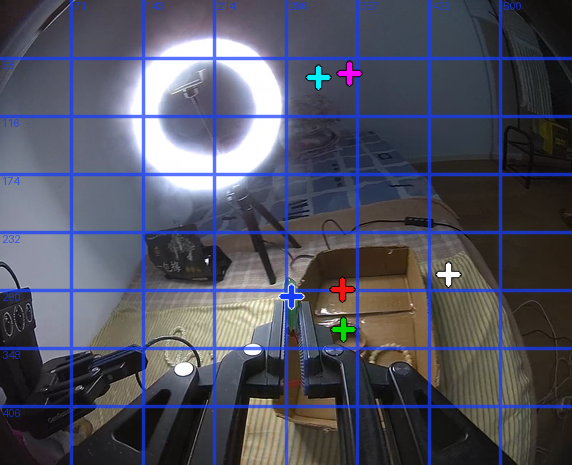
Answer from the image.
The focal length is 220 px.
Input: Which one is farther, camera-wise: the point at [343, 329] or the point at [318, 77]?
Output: My answer is the point at [318, 77].
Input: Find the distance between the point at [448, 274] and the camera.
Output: Maybe 0.300 m.
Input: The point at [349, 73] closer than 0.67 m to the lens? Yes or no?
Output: No
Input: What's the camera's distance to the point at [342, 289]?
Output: 0.361 m or so.
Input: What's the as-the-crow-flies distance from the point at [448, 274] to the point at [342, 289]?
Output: ~0.194 m
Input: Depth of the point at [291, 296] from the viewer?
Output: It's roughly 0.120 m from the lens.
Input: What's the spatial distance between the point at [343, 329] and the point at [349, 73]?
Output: Best guess: 1.557 m.
